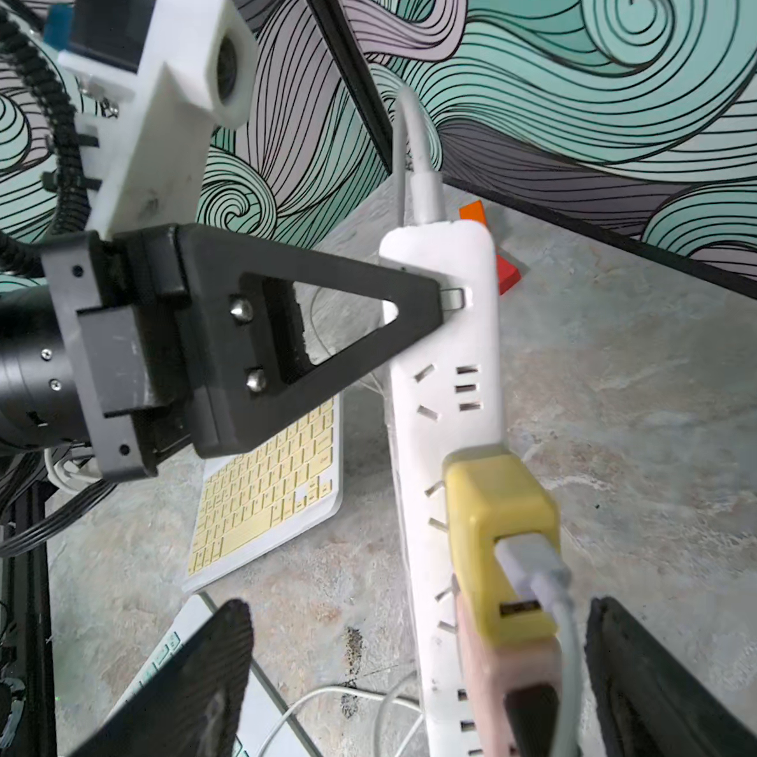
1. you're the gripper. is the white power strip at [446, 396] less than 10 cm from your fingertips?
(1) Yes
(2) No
(1) Yes
